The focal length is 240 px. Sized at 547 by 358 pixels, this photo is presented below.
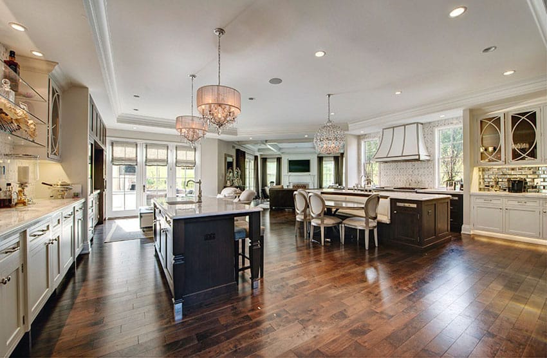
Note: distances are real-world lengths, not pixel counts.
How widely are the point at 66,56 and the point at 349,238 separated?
521 centimetres

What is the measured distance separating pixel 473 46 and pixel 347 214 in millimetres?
3336

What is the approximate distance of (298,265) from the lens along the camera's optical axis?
10.9 feet

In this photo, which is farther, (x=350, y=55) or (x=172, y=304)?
(x=350, y=55)

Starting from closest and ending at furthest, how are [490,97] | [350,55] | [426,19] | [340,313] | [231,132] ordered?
[340,313]
[426,19]
[350,55]
[490,97]
[231,132]

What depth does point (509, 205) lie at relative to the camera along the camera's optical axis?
466 centimetres

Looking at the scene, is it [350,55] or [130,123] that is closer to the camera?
[350,55]

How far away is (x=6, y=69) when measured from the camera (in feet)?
7.46

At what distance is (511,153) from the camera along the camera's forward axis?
4758mm

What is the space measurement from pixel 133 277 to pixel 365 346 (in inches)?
106

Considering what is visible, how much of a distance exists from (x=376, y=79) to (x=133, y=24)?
3746 mm

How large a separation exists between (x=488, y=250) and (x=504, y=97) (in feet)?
9.75

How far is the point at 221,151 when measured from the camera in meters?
8.94

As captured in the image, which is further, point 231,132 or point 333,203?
point 231,132

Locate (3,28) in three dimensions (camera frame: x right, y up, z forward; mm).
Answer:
(-2601, 1448, 2266)

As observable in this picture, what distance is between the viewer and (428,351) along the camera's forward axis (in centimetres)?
167

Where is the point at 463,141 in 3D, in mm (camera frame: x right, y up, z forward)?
(4288, 837, 5320)

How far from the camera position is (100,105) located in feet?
15.6

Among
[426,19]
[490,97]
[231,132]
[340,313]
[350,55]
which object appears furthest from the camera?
[231,132]

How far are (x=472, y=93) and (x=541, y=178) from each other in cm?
212

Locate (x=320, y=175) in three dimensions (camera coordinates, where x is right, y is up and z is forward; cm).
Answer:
(285, 22, 1435)

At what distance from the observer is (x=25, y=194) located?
113 inches

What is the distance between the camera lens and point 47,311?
216cm
